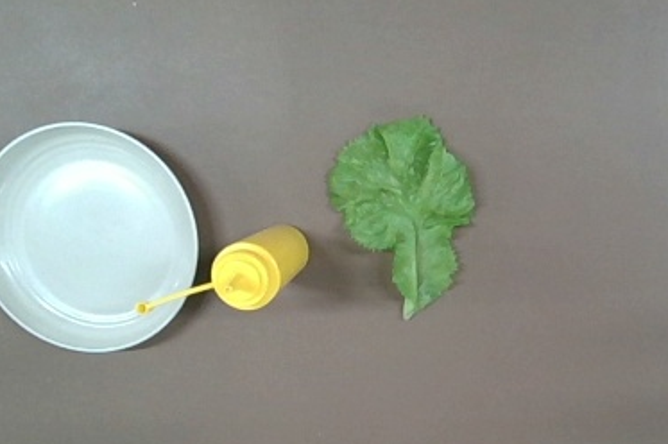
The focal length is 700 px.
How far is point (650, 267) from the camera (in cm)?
61.4
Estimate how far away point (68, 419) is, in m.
0.654
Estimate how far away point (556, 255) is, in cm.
61.3
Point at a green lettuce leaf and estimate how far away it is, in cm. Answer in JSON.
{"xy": [398, 185], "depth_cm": 58.9}
